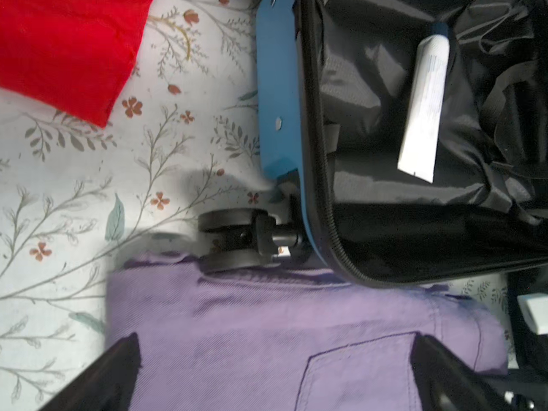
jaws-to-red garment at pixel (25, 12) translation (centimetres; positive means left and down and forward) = [18.1, -10.3, 18.2]
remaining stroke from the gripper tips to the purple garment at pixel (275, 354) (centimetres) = 8.3
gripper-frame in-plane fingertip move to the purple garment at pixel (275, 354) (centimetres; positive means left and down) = [-0.3, 11.9]
